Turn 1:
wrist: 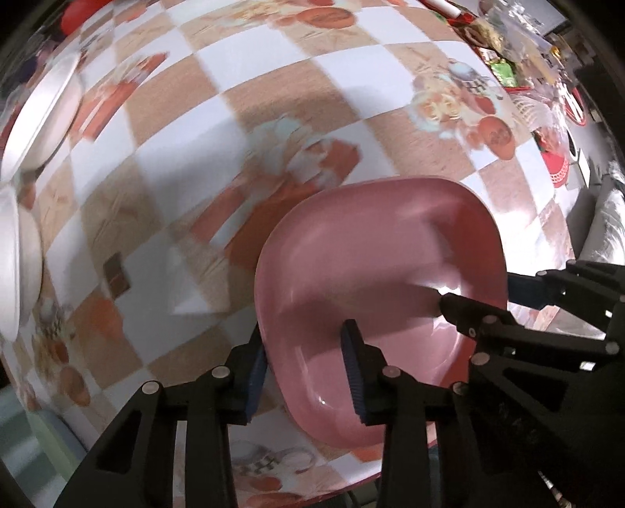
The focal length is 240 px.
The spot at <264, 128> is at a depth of 0.13m.
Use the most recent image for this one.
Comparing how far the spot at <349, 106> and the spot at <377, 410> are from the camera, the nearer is the spot at <377, 410>.
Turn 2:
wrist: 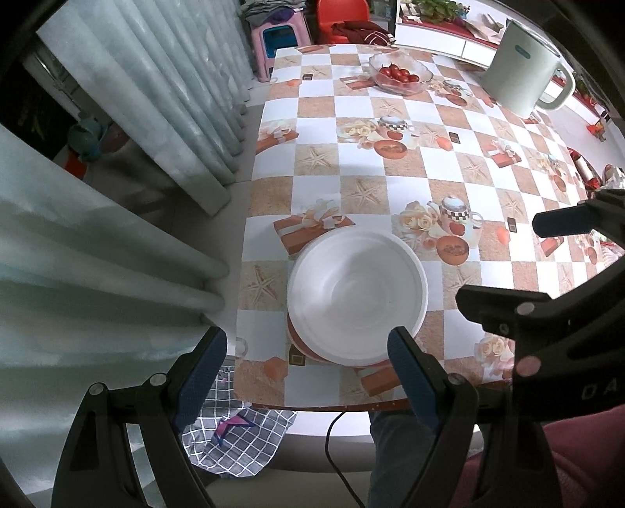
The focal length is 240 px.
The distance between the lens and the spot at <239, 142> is 1.00m.
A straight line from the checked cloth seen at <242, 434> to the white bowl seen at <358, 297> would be 0.63m long.
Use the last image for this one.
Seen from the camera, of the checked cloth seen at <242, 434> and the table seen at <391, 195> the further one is the checked cloth.
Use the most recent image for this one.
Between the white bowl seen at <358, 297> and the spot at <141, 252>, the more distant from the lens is the spot at <141, 252>.
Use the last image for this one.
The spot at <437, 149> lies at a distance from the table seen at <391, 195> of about 0.13m.
